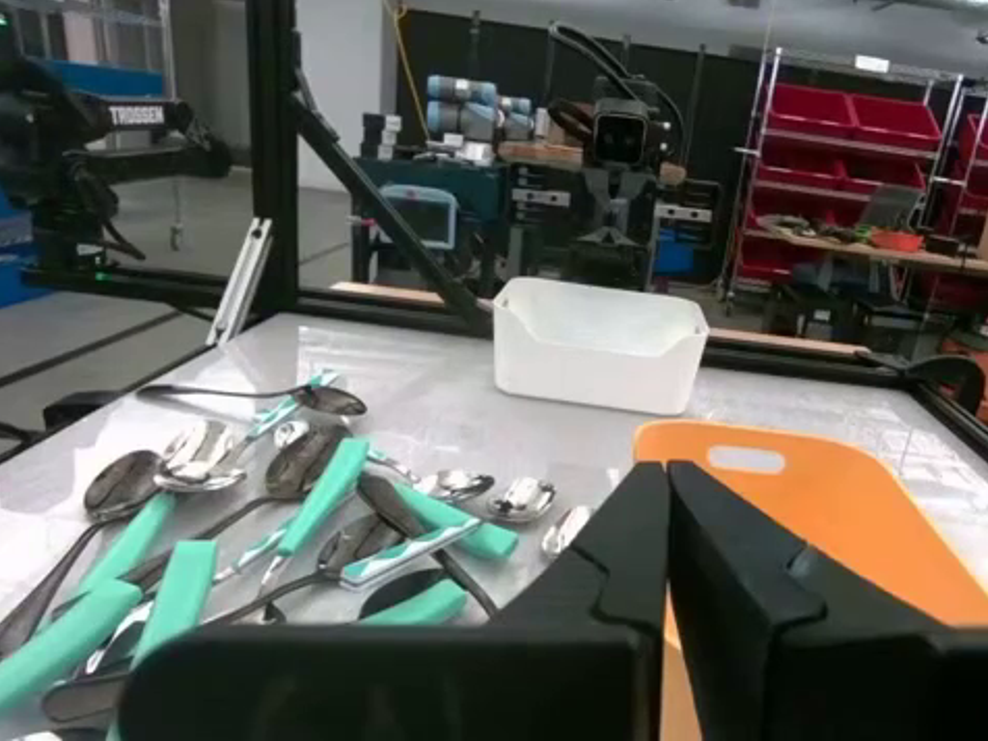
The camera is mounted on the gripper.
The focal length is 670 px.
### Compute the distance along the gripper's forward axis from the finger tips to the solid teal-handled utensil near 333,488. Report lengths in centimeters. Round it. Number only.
25

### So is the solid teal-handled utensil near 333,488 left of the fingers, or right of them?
left

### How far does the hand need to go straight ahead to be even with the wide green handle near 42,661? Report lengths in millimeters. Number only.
99

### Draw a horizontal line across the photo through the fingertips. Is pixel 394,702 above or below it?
below

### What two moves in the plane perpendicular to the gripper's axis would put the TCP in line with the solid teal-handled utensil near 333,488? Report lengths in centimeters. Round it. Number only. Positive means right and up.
(-16, -15)

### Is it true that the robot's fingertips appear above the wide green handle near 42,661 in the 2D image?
yes

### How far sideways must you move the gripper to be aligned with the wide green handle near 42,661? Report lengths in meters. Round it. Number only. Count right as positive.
-0.22

